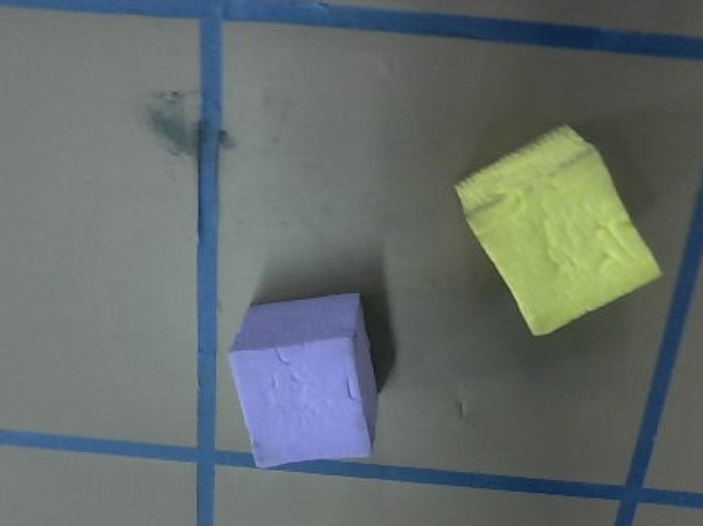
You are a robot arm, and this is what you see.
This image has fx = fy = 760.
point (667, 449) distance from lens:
0.410 m
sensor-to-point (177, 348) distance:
0.401 m
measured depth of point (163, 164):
0.370 m
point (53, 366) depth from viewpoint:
0.408 m
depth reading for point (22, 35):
0.353 m
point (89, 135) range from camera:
0.366 m
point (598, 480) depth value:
0.418 m
